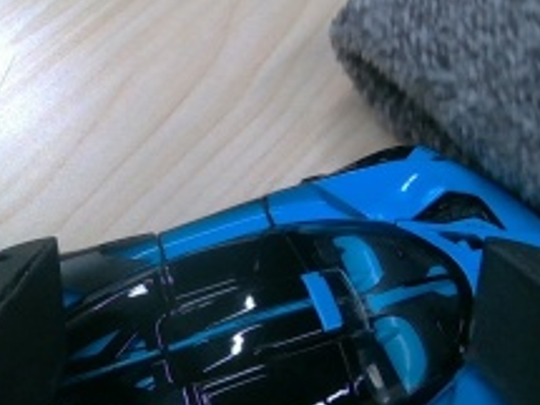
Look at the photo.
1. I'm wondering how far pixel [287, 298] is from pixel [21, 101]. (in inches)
around 4.8 inches
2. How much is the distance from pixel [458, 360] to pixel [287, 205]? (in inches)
around 1.7 inches
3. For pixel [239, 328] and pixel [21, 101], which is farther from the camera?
pixel [21, 101]
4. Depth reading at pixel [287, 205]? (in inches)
around 4.5 inches
